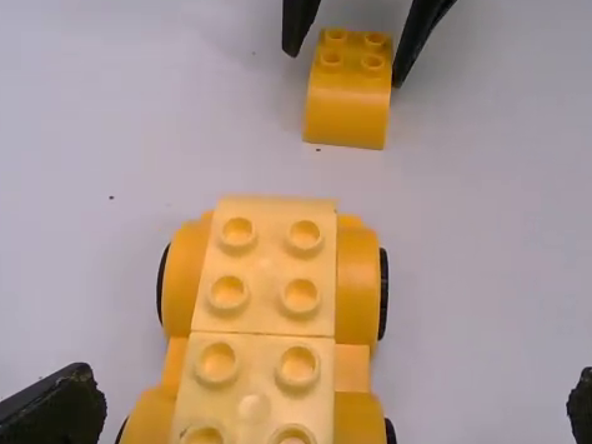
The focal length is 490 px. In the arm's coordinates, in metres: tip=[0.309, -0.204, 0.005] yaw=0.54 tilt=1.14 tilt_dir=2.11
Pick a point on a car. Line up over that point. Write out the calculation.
Car: at (260, 325)
Where the gripper would land: (334, 402)
Offset right in the image ≈ -0.016 m
Offset up in the image ≈ 0.016 m
Image right, in the arm's axes = (cos(yaw), sin(yaw)) = (cos(0.54), sin(0.54)) = (0.858, 0.514)
Image up, in the arm's axes = (-sin(yaw), cos(yaw)) = (-0.514, 0.858)
Move = offset right * image right + offset up * image up = -0.016 * (0.858, 0.514) + 0.016 * (-0.514, 0.858) = (-0.022, 0.006) m
Goal = tip + move = (0.309, -0.204) + (-0.022, 0.006) = (0.287, -0.198) m
Distance to move = sqrt((-0.022)^2 + 0.006^2) = 0.023 m
Lined up already (within 0.02 m)? 0.023 >= 0.02, so no
